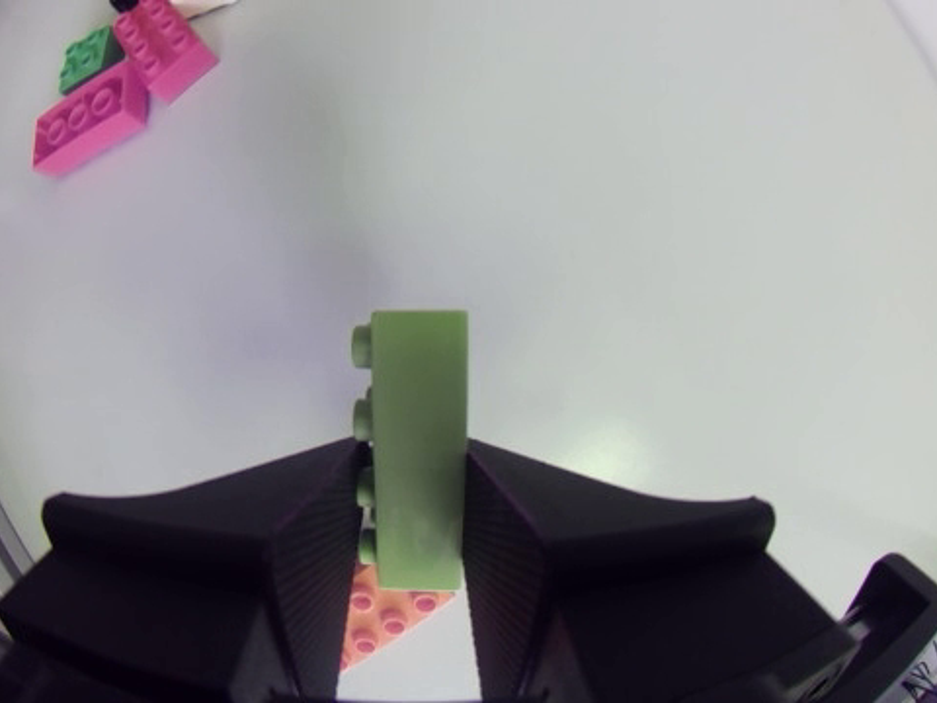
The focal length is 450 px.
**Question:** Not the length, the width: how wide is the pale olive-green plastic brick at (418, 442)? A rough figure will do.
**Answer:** 2 cm

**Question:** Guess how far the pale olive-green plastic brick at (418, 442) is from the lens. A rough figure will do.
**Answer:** 10 cm

